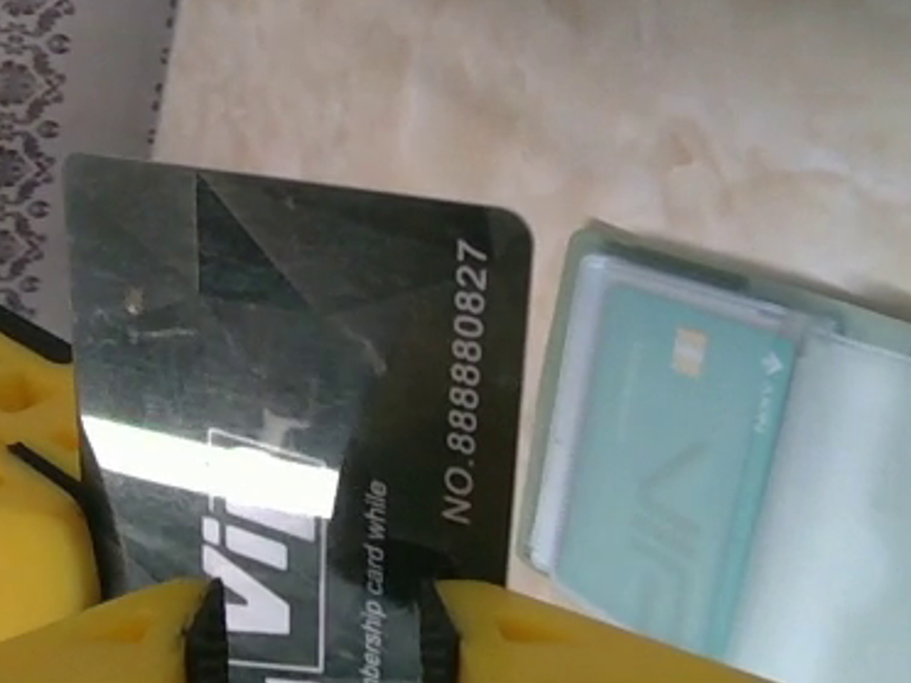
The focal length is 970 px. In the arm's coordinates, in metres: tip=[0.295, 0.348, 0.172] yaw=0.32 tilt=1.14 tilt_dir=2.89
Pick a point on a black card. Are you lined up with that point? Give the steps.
Black card: at (295, 399)
Where the gripper would land if it went straight down: (373, 617)
Offset right in the picture ≈ -0.002 m
Offset up in the picture ≈ 0.022 m
Picture right, in the arm's axes = (cos(yaw), sin(yaw)) = (cos(0.32), sin(0.32)) = (0.949, 0.315)
Picture up, in the arm's axes = (-sin(yaw), cos(yaw)) = (-0.315, 0.949)
Move = offset right * picture right + offset up * picture up = -0.002 * (0.949, 0.315) + 0.022 * (-0.315, 0.949) = (-0.009, 0.020) m
New position = tip + move = (0.295, 0.348) + (-0.009, 0.020) = (0.286, 0.368) m
Distance to move = sqrt((-0.009)^2 + 0.020^2) = 0.022 m
Lined up (within 0.02 m)? 0.022 >= 0.02, so no
